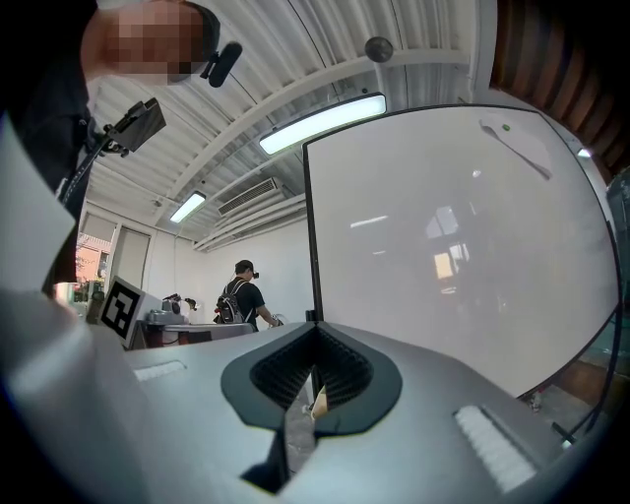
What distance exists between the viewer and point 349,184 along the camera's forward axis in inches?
14.61

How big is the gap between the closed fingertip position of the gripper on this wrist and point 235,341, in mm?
53

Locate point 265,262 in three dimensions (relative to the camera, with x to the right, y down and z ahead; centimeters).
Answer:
(-105.0, 25.0, 293.3)

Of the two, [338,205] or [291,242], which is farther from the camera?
[291,242]

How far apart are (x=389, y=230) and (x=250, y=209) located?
101.89 inches

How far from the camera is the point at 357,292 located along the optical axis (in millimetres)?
303

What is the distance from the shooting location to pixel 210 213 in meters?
2.701

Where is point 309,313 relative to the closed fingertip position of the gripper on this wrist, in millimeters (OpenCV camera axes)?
(-9, 91, 215)

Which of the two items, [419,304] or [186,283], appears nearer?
[419,304]

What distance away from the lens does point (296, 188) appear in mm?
2344

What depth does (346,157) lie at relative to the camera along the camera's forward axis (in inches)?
15.66

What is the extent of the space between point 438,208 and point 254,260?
126.94 inches

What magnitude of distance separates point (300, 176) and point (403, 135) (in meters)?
1.976

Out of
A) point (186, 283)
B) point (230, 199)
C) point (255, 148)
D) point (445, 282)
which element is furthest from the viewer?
point (186, 283)

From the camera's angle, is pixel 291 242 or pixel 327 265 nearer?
pixel 327 265

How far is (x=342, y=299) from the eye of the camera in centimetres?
31.2

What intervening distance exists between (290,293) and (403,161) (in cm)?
258.2

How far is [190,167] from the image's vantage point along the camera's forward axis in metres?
1.552

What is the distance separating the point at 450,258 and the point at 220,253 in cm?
429.7

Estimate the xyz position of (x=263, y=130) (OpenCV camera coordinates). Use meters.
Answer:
(-0.603, -1.355, 1.357)

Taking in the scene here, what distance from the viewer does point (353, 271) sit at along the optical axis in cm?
31.7

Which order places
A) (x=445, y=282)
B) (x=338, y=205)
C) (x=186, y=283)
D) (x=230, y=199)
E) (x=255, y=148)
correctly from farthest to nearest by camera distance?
(x=186, y=283) > (x=230, y=199) > (x=255, y=148) > (x=338, y=205) > (x=445, y=282)

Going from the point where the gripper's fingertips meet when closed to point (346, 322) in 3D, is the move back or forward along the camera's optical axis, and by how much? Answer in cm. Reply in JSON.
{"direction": "forward", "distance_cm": 18.9}

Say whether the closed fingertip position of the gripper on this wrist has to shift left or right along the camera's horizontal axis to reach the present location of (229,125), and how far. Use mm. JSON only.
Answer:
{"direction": "left", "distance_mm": 949}

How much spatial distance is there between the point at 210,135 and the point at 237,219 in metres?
1.571

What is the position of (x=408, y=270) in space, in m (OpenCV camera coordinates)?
(0.185, 0.041, 0.272)

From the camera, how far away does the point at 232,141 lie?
1.419 m
